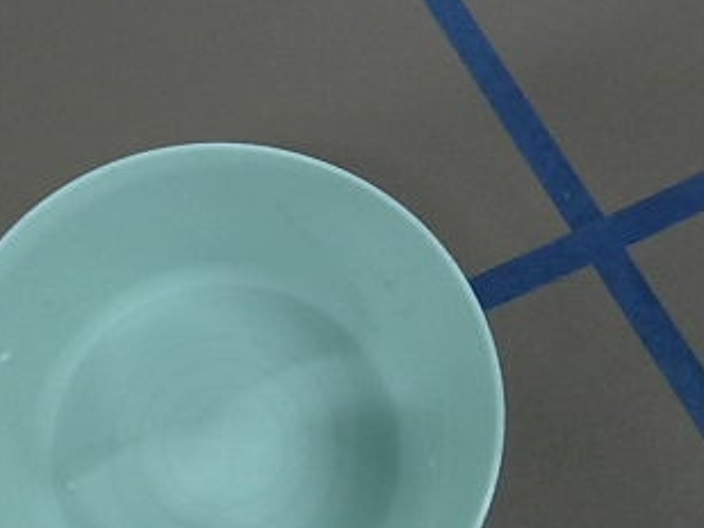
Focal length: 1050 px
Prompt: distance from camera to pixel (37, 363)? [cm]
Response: 25.0

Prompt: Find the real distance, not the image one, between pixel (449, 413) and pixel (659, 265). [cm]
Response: 8.3

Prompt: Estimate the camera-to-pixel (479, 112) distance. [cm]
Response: 30.4

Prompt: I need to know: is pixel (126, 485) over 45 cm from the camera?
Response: nope

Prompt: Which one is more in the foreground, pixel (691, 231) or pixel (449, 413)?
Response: pixel (449, 413)

